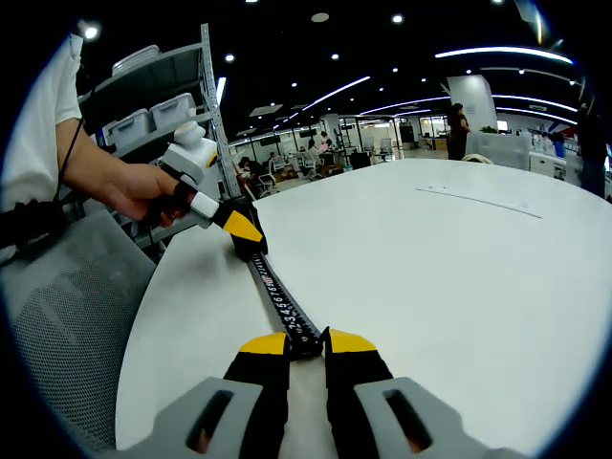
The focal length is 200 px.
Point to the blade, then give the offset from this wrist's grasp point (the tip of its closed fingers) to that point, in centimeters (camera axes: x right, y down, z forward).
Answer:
(277, 292), offset (-3.2, -1.2, 5.2)

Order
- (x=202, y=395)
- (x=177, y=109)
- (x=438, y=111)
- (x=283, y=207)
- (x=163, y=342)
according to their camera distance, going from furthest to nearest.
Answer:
(x=438, y=111) > (x=177, y=109) > (x=283, y=207) > (x=163, y=342) > (x=202, y=395)

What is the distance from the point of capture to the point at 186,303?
0.674 feet

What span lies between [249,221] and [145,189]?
6.01 inches

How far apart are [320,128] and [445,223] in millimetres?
6107

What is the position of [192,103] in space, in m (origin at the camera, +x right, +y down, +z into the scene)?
(-0.772, -0.888, 0.961)

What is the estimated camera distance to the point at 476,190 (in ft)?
1.068

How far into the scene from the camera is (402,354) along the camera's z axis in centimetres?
10.4

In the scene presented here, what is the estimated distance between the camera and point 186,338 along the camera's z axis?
0.498ft

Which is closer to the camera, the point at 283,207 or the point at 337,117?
the point at 283,207

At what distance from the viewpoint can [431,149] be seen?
4.752m

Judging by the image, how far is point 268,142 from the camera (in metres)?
5.389

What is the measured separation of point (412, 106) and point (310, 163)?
3806mm

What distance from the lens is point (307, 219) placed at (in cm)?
37.7

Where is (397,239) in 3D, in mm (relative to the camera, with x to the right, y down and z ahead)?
(110, 3, 237)

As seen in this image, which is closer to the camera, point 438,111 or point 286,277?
point 286,277

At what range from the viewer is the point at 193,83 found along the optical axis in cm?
111.7

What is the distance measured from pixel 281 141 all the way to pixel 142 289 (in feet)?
19.581
